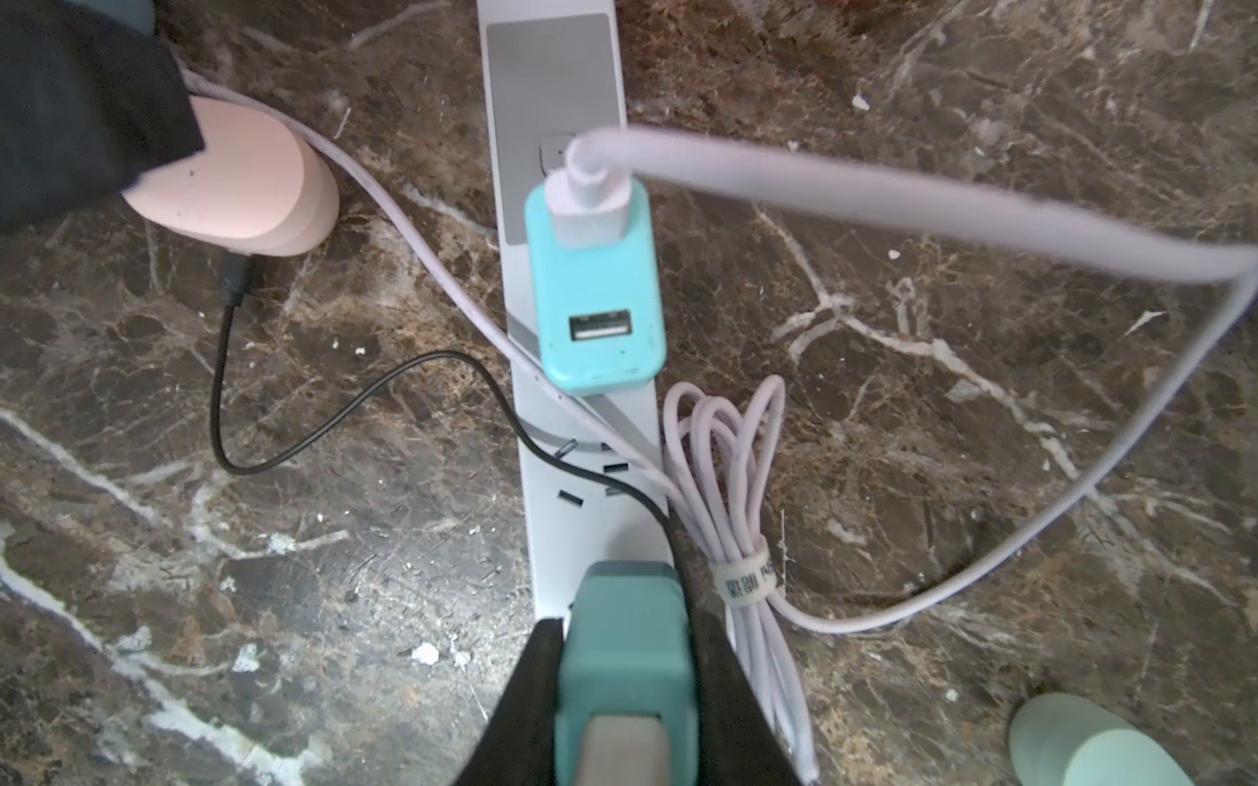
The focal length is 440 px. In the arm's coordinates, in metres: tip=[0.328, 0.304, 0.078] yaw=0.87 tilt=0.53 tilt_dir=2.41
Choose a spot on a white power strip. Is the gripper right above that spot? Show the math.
White power strip: pixel (550, 69)
Spot straight below the gripper: (630, 641)
Gap right in the picture ~ -0.025 m
Gap up in the picture ~ 0.148 m
Picture right, in the arm's axes = (cos(yaw), sin(yaw)) = (cos(0.87), sin(0.87)) = (0.645, 0.764)
Picture up, in the arm's axes = (-sin(yaw), cos(yaw)) = (-0.764, 0.645)
Move = gap right * picture right + gap up * picture up = -0.025 * (0.645, 0.764) + 0.148 * (-0.764, 0.645) = (-0.129, 0.076) m
Goal = tip + move = (0.328, 0.304) + (-0.129, 0.076) = (0.199, 0.380) m
Length of the move = sqrt((-0.129)**2 + 0.076**2) = 0.150 m
Lined up (within 0.02 m)? 0.150 >= 0.02, so no
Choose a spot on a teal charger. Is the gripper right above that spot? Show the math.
Teal charger: pixel (625, 679)
Spot straight below the gripper: (630, 641)
Gap right in the picture ~ -0.001 m
Gap up in the picture ~ 0.002 m
Picture right, in the arm's axes = (cos(yaw), sin(yaw)) = (cos(0.87), sin(0.87)) = (0.645, 0.764)
Picture up, in the arm's axes = (-sin(yaw), cos(yaw)) = (-0.764, 0.645)
Move = gap right * picture right + gap up * picture up = -0.001 * (0.645, 0.764) + 0.002 * (-0.764, 0.645) = (-0.002, 0.001) m
Goal = tip + move = (0.328, 0.304) + (-0.002, 0.001) = (0.326, 0.305) m
Length of the move = sqrt((-0.002)**2 + 0.001**2) = 0.002 m
Lined up (within 0.02 m)? 0.002 < 0.02, so yes
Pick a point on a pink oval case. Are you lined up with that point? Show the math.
Pink oval case: pixel (232, 184)
Spot straight below the gripper: (630, 641)
Gap right in the picture ~ -0.123 m
Gap up in the picture ~ 0.112 m
Picture right, in the arm's axes = (cos(yaw), sin(yaw)) = (cos(0.87), sin(0.87)) = (0.645, 0.764)
Picture up, in the arm's axes = (-sin(yaw), cos(yaw)) = (-0.764, 0.645)
Move = gap right * picture right + gap up * picture up = -0.123 * (0.645, 0.764) + 0.112 * (-0.764, 0.645) = (-0.165, -0.022) m
Goal = tip + move = (0.328, 0.304) + (-0.165, -0.022) = (0.163, 0.282) m
Length of the move = sqrt((-0.165)**2 + (-0.022)**2) = 0.166 m
Lined up (within 0.02 m)? 0.166 >= 0.02, so no
